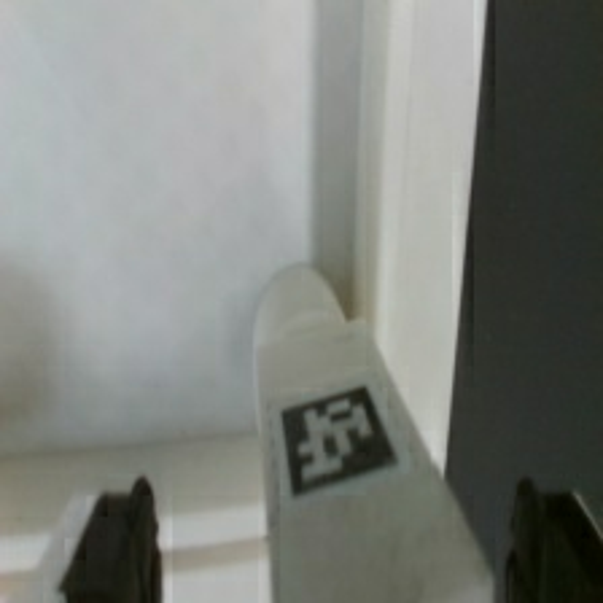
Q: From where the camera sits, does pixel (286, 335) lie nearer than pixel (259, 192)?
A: yes
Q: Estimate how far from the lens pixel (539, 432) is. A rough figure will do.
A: about 18 cm
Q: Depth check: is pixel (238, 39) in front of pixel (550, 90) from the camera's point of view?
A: yes
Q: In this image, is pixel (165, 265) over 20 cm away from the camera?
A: no
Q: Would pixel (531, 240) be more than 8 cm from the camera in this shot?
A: yes
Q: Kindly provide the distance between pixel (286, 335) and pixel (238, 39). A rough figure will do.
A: about 5 cm
